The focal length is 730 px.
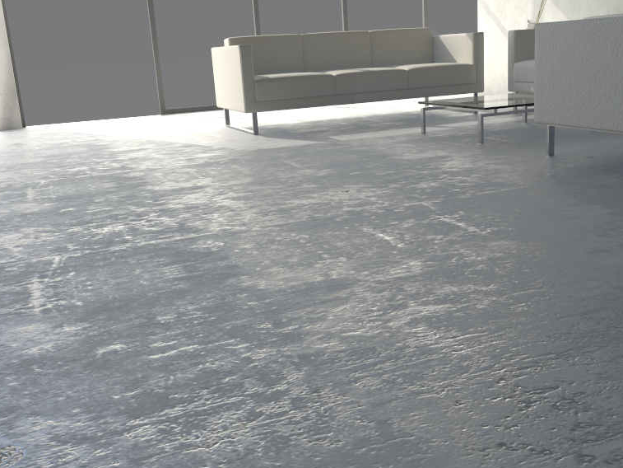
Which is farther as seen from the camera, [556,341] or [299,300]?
[299,300]

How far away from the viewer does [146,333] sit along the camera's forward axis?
59.0 inches

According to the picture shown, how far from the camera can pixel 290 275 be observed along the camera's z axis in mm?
1813

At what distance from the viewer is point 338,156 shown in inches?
148

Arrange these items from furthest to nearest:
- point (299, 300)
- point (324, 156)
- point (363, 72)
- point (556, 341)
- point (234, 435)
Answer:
point (363, 72) → point (324, 156) → point (299, 300) → point (556, 341) → point (234, 435)

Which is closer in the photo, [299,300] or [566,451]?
[566,451]

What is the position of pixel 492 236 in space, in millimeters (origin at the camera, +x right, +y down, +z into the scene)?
(512, 6, 2046)

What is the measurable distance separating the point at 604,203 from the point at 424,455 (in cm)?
163

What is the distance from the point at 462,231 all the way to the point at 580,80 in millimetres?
1269

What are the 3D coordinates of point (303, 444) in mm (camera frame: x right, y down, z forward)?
(-12, 297, 1031)

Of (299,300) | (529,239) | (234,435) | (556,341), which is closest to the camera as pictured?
(234,435)

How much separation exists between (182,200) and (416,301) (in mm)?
1501

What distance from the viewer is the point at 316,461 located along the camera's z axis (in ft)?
3.23

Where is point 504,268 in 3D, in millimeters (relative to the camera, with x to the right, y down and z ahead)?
(467, 83, 1753)

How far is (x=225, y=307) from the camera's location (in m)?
1.62

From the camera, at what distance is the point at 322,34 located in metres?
5.58

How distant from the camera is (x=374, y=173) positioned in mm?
3182

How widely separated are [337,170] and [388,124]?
186 centimetres

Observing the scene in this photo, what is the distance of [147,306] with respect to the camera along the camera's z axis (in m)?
1.66

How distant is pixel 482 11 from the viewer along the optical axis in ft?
22.8

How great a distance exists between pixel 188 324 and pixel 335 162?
2120mm

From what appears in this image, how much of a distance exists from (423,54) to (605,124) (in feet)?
10.5

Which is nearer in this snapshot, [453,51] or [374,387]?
[374,387]
